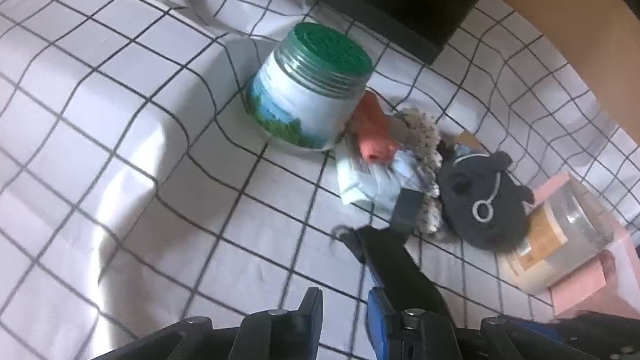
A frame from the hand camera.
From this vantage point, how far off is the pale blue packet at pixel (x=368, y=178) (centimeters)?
The depth is 28.8 cm.
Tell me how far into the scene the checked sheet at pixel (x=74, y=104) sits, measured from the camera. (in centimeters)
Roughly 17.3 cm.
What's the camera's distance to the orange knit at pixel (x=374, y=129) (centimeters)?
The orange knit at pixel (x=374, y=129) sits about 29.8 cm away.
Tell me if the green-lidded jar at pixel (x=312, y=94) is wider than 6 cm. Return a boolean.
True
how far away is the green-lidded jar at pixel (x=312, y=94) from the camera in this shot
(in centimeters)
The green-lidded jar at pixel (x=312, y=94) sits about 23.6 cm away.
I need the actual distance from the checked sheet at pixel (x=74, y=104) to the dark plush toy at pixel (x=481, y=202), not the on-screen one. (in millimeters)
Just about 304 mm.
